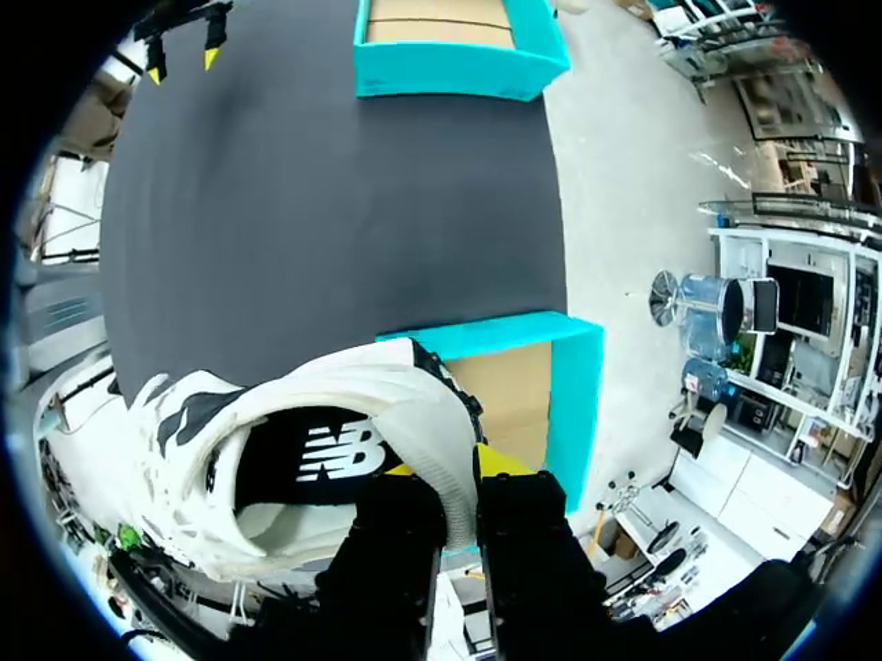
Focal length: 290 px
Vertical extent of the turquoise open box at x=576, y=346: 134 mm
